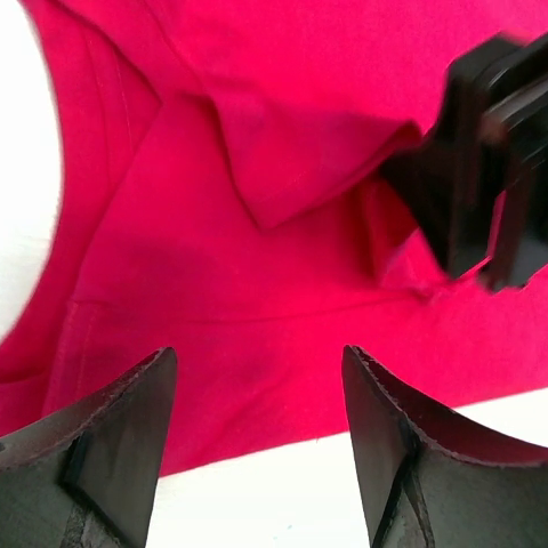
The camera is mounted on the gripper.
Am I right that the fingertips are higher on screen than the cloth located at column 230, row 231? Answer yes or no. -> no
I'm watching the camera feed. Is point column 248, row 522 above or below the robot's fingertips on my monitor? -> below
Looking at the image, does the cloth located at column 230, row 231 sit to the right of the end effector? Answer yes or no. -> no
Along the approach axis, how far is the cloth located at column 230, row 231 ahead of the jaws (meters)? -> 0.08 m
